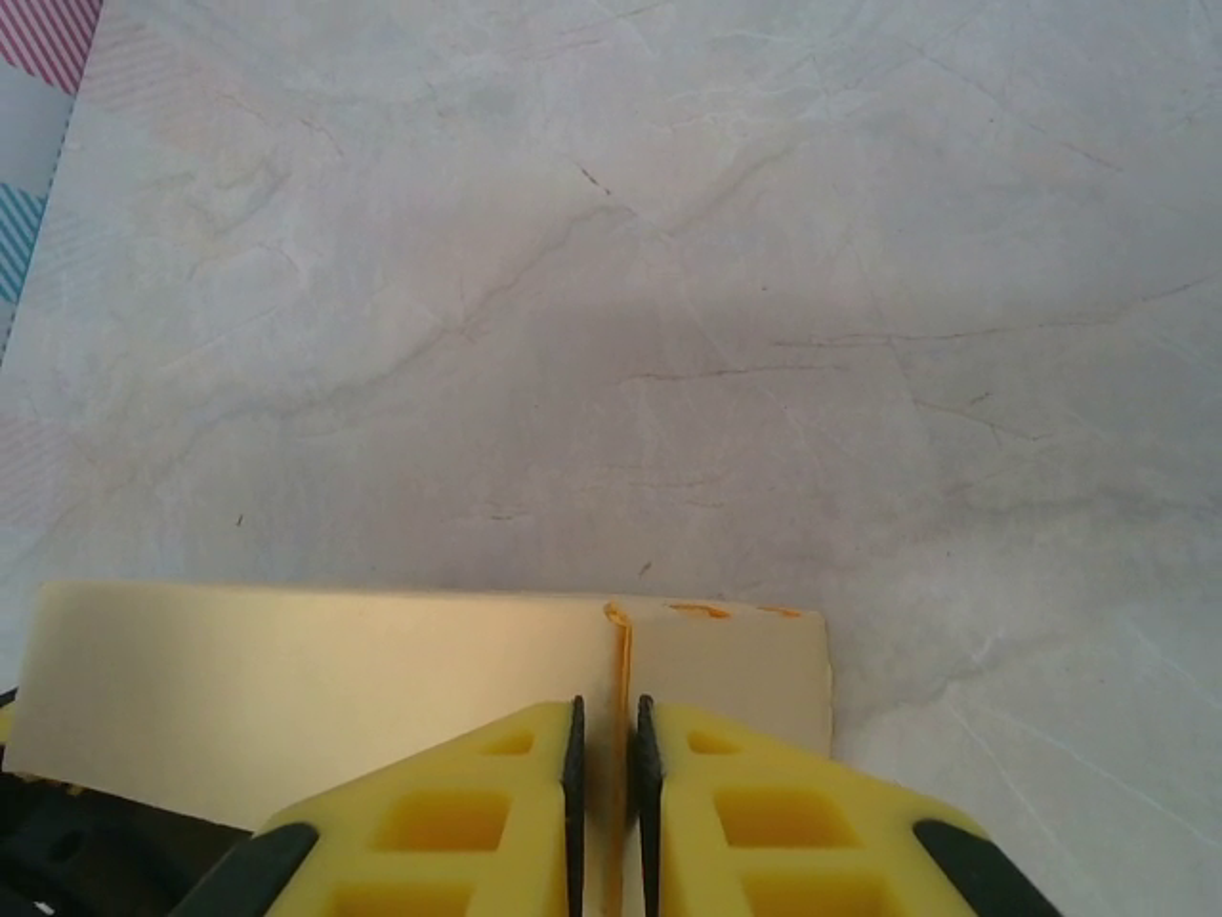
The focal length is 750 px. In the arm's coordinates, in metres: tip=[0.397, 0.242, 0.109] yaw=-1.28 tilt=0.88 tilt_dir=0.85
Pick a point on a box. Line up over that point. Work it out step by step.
Box: pixel (289, 690)
Spot straight below the gripper: (633, 740)
Gap right in the picture ~ -0.064 m
Gap up in the picture ~ 0.005 m
Picture right, in the arm's axes = (cos(yaw), sin(yaw)) = (cos(-1.28), sin(-1.28)) = (0.287, -0.958)
Picture up, in the arm's axes = (-sin(yaw), cos(yaw)) = (0.958, 0.287)
Move = gap right * picture right + gap up * picture up = -0.064 * (0.287, -0.958) + 0.005 * (0.958, 0.287) = (-0.014, 0.063) m
Target = tip + move = (0.397, 0.242) + (-0.014, 0.063) = (0.383, 0.305) m
Length of the move = sqrt((-0.014)**2 + 0.063**2) = 0.065 m
Lined up before moving (within 0.02 m)? 0.065 >= 0.02, so no
